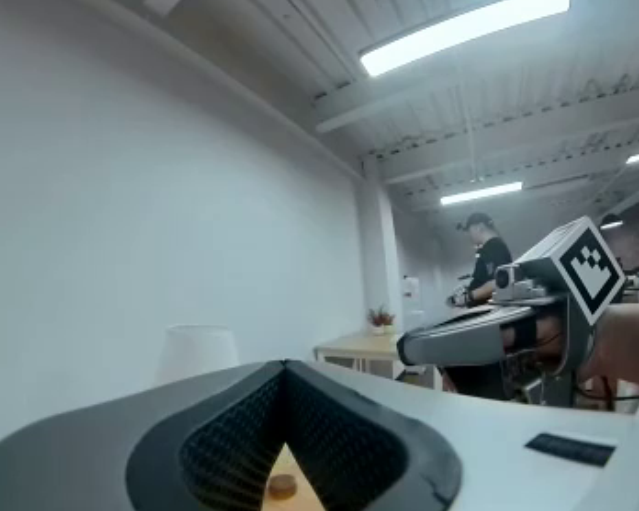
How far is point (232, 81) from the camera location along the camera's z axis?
1582 millimetres

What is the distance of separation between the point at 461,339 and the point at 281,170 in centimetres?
212.4

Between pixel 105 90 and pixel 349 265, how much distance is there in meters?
2.62

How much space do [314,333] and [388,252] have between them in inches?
61.51

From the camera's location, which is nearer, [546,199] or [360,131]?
[360,131]

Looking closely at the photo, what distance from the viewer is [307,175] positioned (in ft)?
8.10

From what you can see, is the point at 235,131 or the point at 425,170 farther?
the point at 425,170

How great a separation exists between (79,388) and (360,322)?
2.66 m

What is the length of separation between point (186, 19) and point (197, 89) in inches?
18.14

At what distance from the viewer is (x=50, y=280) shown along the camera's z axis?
0.79 m

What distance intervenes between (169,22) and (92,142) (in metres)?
0.88

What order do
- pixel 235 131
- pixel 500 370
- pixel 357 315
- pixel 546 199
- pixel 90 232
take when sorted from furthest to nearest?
1. pixel 546 199
2. pixel 357 315
3. pixel 235 131
4. pixel 90 232
5. pixel 500 370

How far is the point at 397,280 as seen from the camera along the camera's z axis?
3560 mm

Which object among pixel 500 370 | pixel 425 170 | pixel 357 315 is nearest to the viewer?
pixel 500 370

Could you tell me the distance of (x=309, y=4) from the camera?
1381 mm

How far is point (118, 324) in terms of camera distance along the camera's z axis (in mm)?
1025

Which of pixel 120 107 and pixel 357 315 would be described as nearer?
pixel 120 107

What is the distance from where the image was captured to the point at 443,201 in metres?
3.98

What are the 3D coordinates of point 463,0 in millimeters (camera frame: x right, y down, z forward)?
(1053, -1677, 1336)

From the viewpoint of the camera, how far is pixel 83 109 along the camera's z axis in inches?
34.56

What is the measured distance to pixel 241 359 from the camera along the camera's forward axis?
63.49 inches

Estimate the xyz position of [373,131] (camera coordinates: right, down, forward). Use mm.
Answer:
(668, -1454, 3075)

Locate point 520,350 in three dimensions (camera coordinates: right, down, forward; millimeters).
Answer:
(150, 74, 187)
